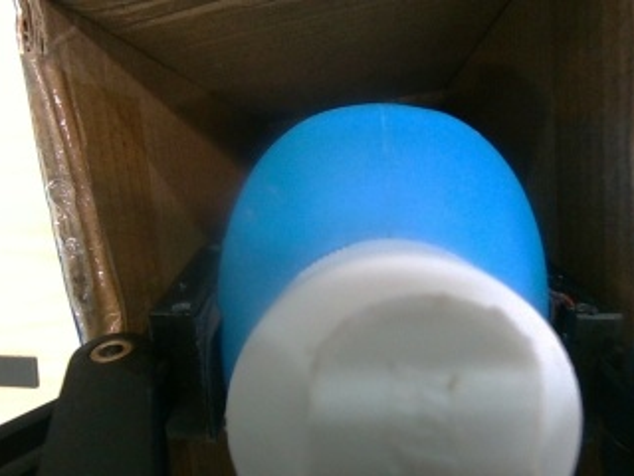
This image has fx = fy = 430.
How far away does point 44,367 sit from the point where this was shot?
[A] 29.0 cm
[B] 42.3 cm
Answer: [A] 29.0 cm
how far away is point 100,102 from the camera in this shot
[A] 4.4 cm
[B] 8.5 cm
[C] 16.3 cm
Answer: [B] 8.5 cm
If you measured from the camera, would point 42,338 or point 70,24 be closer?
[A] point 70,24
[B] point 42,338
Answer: [A] point 70,24
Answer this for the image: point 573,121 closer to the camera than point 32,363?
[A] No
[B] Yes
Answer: [B] Yes
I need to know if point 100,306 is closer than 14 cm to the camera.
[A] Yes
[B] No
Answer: [A] Yes
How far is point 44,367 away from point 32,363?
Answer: 0.8 cm
